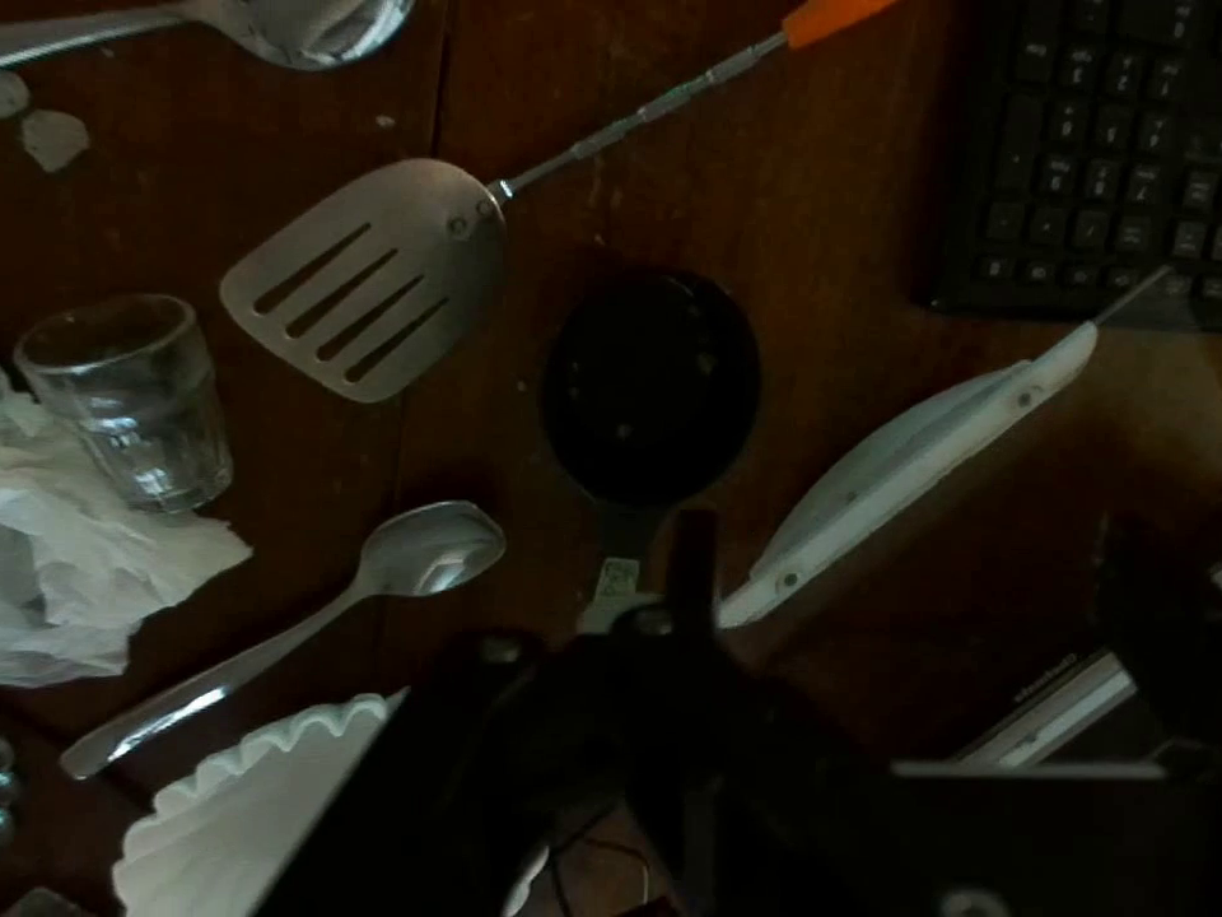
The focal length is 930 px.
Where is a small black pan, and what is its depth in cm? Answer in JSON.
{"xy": [651, 387], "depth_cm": 37.1}
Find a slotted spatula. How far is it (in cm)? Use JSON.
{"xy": [371, 275], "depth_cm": 32.6}
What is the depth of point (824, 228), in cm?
36.2
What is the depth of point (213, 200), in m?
0.31
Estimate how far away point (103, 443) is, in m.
0.30
